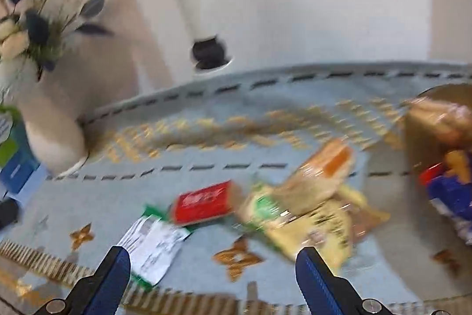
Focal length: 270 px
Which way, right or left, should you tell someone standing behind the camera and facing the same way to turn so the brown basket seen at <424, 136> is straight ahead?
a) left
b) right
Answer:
b)
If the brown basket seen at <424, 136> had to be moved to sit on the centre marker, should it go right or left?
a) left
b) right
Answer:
a)
